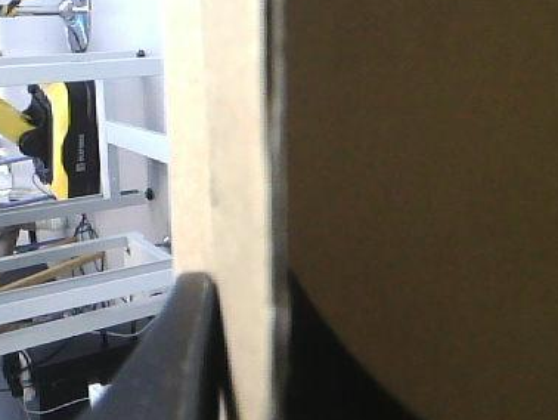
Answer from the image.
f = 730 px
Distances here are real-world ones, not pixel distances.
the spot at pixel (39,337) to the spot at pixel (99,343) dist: 0.52 m
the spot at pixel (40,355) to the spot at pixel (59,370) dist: 0.11 m
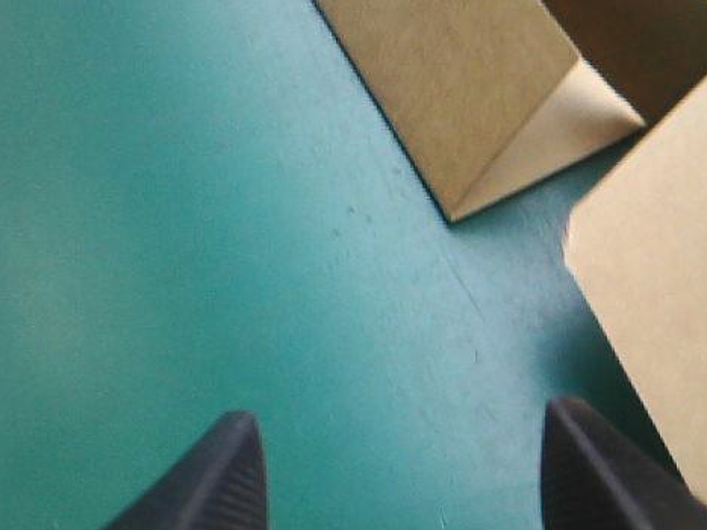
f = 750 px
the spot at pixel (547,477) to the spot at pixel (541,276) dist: 0.22 m
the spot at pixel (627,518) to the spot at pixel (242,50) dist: 0.36 m
